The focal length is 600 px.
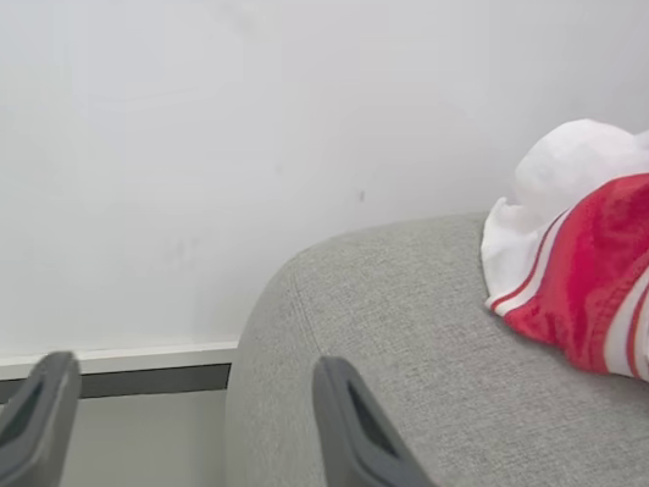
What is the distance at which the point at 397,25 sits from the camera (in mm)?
596

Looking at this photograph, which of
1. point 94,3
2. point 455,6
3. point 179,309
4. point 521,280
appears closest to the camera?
point 521,280

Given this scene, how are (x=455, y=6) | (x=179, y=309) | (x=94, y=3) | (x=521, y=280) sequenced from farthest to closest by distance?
(x=179, y=309) → (x=455, y=6) → (x=94, y=3) → (x=521, y=280)

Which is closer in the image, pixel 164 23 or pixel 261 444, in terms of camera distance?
pixel 261 444

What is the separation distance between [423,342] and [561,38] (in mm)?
451

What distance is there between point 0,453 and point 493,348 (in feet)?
0.789

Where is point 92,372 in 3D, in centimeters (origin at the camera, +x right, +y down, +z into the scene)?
(-28.0, 15.3, 68.0)

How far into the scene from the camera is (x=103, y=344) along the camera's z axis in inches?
26.73

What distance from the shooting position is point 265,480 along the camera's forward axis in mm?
301

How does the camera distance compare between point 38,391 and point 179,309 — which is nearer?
point 38,391

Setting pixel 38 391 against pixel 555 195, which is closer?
pixel 38 391

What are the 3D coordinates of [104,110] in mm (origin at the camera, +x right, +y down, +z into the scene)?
(-208, -128, 562)

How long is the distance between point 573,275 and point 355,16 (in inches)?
15.22

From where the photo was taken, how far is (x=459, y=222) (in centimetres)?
40.7

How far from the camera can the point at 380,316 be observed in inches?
12.55

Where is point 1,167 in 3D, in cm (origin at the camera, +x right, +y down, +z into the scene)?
(-31.7, -7.9, 56.0)

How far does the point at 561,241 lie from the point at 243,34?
14.97 inches

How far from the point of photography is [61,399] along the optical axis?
89 millimetres

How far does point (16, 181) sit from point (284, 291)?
350mm

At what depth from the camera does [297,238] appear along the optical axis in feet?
2.207

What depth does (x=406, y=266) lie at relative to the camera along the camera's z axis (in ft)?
1.165

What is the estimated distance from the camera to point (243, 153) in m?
0.616

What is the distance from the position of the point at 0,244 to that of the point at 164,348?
0.735 feet
